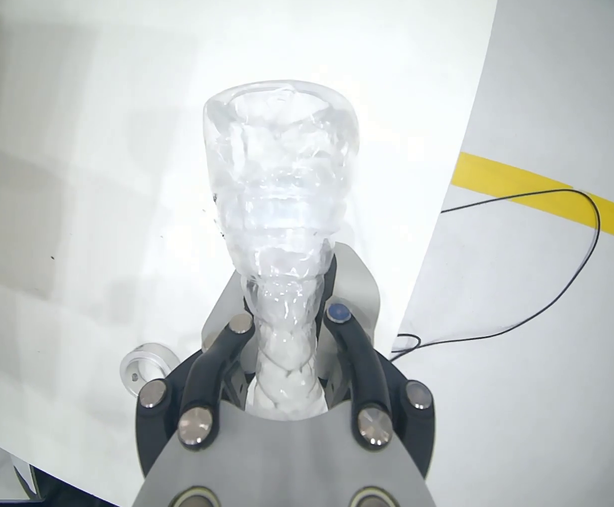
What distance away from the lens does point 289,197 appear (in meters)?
0.080

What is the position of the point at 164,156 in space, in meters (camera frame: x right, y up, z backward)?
(-0.096, 0.064, -0.156)

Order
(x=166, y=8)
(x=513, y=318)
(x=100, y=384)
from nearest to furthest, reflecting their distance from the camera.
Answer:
1. (x=166, y=8)
2. (x=100, y=384)
3. (x=513, y=318)

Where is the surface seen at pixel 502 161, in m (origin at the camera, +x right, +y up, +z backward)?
(0.594, 0.274, -0.727)

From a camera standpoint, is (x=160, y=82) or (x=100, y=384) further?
(x=100, y=384)

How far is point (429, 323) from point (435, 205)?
71.2cm

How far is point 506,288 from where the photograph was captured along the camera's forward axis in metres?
0.744

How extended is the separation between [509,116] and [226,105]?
0.971 meters

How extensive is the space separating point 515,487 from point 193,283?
1446mm

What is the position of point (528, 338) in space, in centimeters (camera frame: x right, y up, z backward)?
(68.8, -26.6, -74.7)

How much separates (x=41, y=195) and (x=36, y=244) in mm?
40

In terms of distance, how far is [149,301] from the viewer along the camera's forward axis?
0.176 meters

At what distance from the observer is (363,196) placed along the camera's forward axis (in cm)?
15.5

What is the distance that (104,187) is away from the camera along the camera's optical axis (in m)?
0.162

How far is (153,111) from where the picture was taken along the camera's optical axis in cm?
15.1

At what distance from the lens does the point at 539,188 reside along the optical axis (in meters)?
0.699

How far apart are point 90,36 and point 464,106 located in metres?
0.251

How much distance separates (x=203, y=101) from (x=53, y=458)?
36.9 cm

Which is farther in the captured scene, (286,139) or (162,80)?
(162,80)

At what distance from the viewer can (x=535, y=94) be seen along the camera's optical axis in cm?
70.1

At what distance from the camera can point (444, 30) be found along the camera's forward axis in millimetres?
134

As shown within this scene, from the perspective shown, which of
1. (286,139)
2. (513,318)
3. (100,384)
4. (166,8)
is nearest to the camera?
(286,139)

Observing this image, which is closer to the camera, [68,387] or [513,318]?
[68,387]
